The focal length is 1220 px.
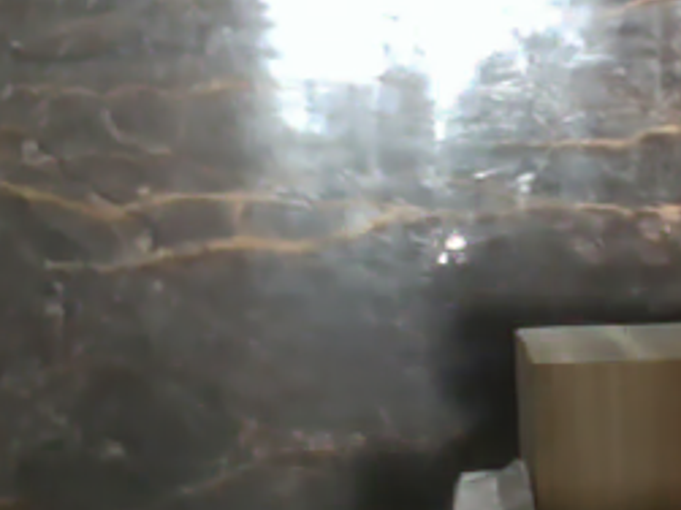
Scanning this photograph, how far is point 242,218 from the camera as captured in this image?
36.7 cm

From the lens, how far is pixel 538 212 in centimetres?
35.9

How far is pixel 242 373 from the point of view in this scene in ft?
1.22

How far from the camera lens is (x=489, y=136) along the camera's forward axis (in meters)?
0.36

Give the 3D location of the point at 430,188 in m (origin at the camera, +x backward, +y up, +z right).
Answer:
(-0.361, 0.020, 0.026)

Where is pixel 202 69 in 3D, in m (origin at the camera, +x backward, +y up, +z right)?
(-0.363, 0.054, -0.040)

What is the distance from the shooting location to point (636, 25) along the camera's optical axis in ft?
1.15

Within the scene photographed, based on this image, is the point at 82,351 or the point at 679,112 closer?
the point at 679,112

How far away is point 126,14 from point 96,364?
0.10 m

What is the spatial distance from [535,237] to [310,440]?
0.09 meters

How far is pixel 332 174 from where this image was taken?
363mm

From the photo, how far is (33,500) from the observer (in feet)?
1.26

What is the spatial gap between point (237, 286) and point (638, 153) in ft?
0.41

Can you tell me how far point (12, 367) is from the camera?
1.243 ft

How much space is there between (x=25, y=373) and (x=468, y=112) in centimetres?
15.1

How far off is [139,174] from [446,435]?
4.67 inches

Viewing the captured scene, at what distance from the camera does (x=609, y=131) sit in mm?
354

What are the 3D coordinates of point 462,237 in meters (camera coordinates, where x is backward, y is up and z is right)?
(-0.362, 0.005, 0.036)

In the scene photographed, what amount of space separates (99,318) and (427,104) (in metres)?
0.12

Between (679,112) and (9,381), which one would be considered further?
(9,381)
